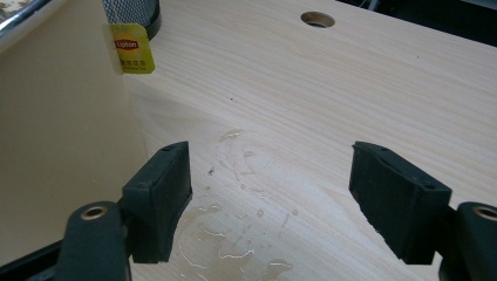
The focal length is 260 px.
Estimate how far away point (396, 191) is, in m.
0.07
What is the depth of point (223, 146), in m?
0.21
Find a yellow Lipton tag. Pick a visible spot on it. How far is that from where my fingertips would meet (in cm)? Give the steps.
Where the fingertips would meet: pixel (268, 155), depth: about 11.2 cm
Yellow Lipton tag: pixel (128, 32), depth: about 14.8 cm
Ahead = object depth - fingertip depth = 14.8 - 11.2 = 3.6 cm
Right of the fingertips: about -7.9 cm
Down from the fingertips: about -7.0 cm
Total distance = sqrt(ahead^2 + right^2 + down^2) = sqrt(3.6^2 + (-7.9)^2 + (-7.0)^2) = 11.2 cm
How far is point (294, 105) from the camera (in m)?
0.25
